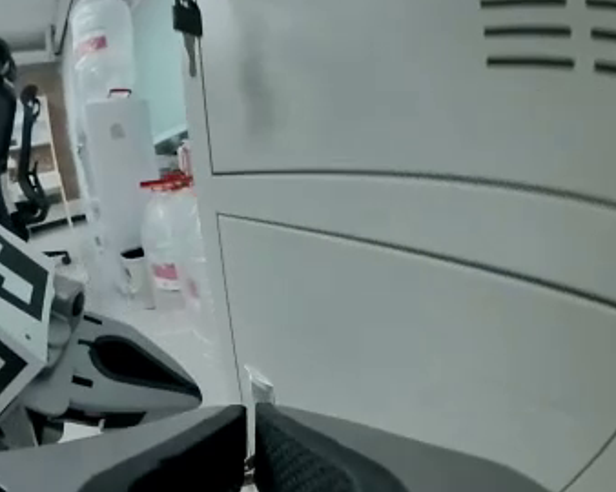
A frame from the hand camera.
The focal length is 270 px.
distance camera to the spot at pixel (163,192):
79.6 cm
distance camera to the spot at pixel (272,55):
13.9 cm
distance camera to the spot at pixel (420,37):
9.4 cm
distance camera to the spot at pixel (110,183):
94.1 cm
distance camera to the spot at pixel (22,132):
113.4 cm
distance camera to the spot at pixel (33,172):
128.8 cm
